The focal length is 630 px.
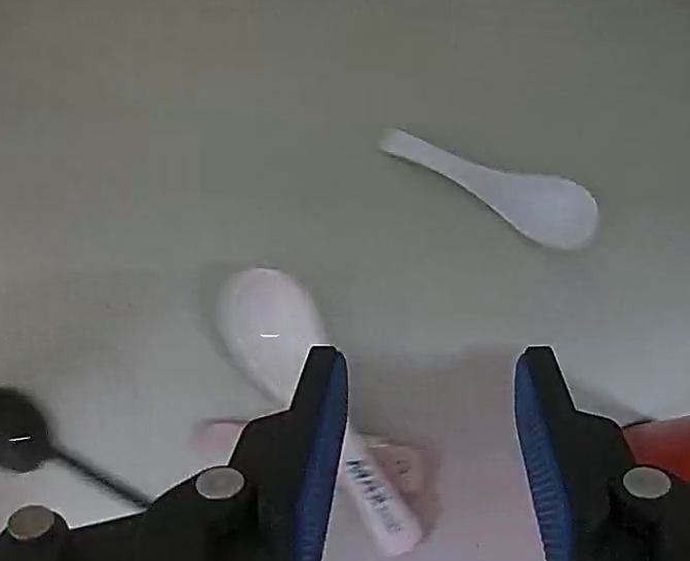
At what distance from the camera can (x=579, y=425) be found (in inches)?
3.70

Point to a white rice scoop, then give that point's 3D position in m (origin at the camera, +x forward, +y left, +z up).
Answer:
[270,320], at (0.270, 0.032, -0.017)

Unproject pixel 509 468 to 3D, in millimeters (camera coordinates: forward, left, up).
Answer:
(283, -75, -90)

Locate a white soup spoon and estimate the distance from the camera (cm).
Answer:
[496,196], 31.6 cm

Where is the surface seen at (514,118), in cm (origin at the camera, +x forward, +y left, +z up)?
(32.9, -9.2, 8.8)

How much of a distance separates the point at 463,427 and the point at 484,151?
0.467ft

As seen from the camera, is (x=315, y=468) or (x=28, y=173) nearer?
(x=315, y=468)

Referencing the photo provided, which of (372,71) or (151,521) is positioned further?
(372,71)

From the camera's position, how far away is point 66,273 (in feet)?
0.94

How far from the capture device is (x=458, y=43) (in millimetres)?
337

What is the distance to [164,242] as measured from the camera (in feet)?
0.96

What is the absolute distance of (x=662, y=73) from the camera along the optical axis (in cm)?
34.9

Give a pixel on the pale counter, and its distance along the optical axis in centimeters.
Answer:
(224, 73), 31.8 centimeters

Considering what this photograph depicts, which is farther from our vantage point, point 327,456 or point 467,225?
point 467,225

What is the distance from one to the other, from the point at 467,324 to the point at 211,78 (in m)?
0.18

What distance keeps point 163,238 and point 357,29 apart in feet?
0.51

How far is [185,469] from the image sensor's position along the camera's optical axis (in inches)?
10.60

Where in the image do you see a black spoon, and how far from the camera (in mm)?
(8, 427), 257 mm

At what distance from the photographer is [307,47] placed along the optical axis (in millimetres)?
326

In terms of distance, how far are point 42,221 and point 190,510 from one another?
25.2 cm

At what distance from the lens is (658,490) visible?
0.08 meters
